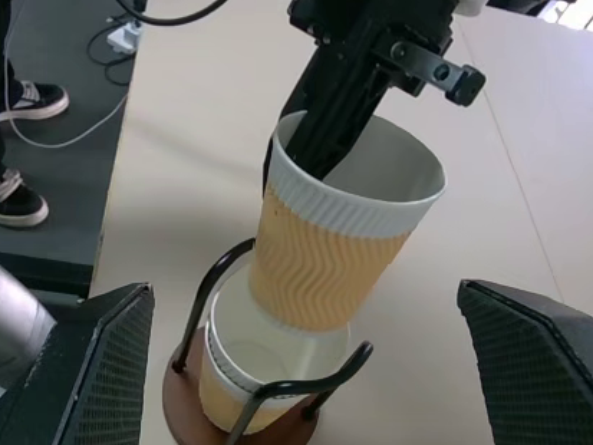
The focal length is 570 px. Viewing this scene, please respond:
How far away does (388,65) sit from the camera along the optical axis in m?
0.214

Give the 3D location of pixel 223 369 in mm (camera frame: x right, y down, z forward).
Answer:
(-37, 74, 281)

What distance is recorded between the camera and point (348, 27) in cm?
21.4

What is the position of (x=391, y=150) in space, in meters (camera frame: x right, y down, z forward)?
(0.040, -0.031, 0.246)

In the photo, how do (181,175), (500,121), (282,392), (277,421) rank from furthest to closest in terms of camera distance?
(500,121) > (181,175) > (277,421) > (282,392)

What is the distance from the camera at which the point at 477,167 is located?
22.96 inches

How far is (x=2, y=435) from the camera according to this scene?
5.9cm

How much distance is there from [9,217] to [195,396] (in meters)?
0.961

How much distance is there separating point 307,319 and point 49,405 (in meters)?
0.198

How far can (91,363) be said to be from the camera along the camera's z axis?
6.9cm

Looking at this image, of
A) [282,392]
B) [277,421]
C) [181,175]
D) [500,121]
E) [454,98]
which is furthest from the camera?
[500,121]

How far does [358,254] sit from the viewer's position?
22.3 cm

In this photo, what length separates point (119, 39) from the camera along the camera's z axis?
156.3cm

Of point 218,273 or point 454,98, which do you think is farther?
point 218,273

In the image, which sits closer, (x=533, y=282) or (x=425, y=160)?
(x=425, y=160)

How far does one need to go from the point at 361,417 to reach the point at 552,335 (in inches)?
12.60

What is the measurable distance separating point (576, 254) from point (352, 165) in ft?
1.252

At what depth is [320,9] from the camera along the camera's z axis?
0.722 feet

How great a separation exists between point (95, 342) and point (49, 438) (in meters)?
0.017

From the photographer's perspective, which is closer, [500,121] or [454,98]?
[454,98]

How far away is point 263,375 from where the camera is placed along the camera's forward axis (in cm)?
27.9

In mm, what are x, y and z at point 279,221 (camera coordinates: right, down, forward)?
(-7, 0, 226)

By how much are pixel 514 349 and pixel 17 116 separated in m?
1.441
